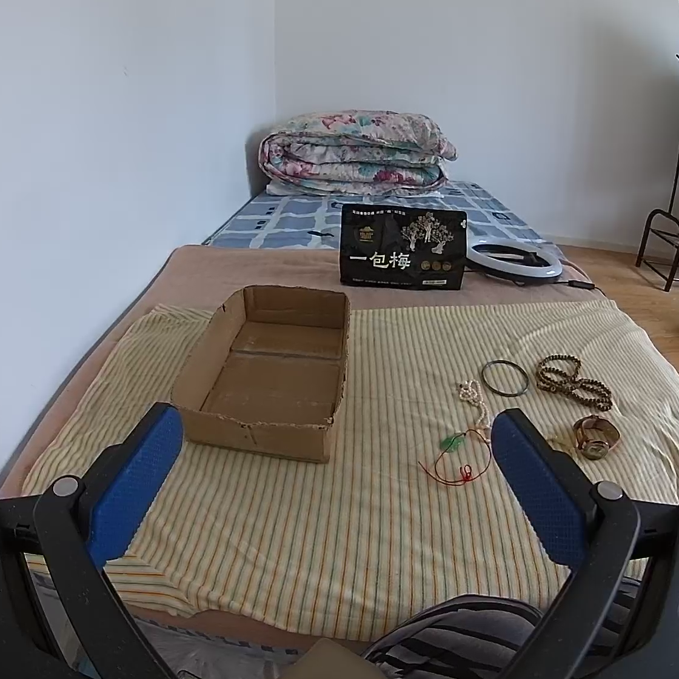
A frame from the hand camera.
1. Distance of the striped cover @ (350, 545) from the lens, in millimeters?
Its depth is about 276 mm.
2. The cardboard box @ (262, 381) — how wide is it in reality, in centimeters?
Around 19.3 cm across.
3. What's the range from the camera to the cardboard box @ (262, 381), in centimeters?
Roughly 45.7 cm from the viewpoint.
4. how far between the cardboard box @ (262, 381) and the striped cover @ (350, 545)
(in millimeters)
I'd say 237 mm.
